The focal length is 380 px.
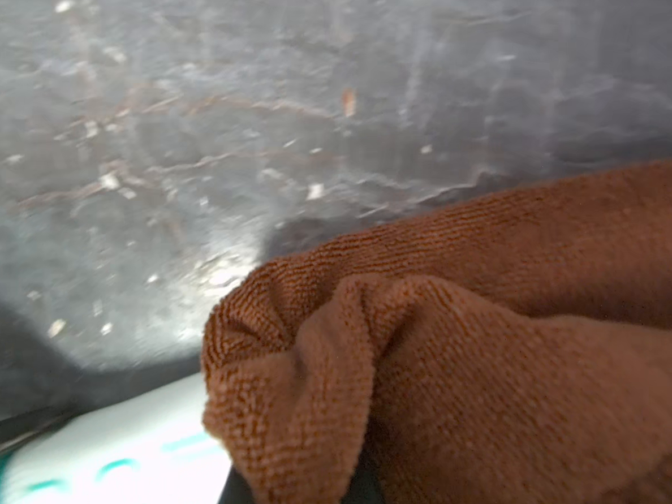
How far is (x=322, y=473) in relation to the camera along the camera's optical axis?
6.6cm

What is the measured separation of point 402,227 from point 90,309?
0.344 feet

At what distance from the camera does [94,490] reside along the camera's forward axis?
106 millimetres

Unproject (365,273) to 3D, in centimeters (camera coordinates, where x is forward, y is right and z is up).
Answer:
(9.2, 0.6, -0.4)

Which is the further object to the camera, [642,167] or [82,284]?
[82,284]

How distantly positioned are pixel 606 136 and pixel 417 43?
0.173 ft

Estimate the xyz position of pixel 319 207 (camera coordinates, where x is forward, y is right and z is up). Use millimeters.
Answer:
(110, -5, 13)

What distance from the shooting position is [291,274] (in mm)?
94

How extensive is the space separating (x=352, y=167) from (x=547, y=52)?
2.17 inches

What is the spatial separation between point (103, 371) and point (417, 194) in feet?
0.39

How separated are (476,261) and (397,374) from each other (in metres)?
0.03

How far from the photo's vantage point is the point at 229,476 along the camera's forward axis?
0.235 feet

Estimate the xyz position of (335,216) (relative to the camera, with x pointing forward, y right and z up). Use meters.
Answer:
(0.111, -0.001, 0.010)

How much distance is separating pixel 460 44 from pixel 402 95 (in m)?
0.02

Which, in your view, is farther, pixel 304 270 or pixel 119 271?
pixel 119 271

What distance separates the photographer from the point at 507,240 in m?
0.10

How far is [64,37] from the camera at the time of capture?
0.10m

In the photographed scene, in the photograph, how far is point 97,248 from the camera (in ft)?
0.38

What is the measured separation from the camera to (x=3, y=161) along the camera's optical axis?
0.11 m

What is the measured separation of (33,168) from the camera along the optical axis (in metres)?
0.11
